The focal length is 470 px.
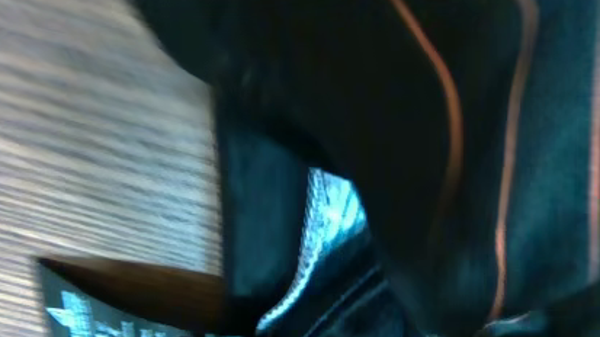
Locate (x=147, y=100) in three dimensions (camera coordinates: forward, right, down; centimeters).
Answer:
(8.0, -2.5, -1.1)

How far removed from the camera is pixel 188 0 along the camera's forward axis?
7.0cm

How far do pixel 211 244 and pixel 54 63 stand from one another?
1.64 inches

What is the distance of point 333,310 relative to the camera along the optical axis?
0.092 metres

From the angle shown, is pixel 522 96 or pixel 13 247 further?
pixel 13 247

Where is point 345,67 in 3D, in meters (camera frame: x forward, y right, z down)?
(0.071, 0.007, -0.015)

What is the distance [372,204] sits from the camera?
8.1 cm

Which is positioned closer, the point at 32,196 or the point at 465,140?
the point at 465,140

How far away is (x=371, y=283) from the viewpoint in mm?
88

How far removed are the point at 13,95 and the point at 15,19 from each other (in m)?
0.014

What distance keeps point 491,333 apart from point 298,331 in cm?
3.8

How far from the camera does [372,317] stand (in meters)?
0.092

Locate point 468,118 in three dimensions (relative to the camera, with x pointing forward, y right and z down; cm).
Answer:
(7.1, 2.6, -0.8)

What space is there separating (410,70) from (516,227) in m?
0.032

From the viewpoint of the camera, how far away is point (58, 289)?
10.6cm

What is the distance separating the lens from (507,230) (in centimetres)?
7.7

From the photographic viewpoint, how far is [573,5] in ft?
0.200

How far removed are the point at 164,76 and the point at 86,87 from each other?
0.014m

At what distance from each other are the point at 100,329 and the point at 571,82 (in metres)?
0.106

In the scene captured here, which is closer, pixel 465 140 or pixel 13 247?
pixel 465 140

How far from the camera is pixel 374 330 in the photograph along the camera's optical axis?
3.68 inches
